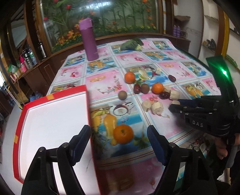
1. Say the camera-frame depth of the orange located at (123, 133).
Approx. 143 millimetres
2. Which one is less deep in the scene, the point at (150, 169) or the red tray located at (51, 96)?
The point at (150, 169)
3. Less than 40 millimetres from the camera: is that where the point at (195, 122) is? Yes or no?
No
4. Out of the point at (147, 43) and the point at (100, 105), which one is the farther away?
The point at (147, 43)
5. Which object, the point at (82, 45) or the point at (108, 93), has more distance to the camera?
The point at (82, 45)
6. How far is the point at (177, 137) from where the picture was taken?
Approx. 148 millimetres
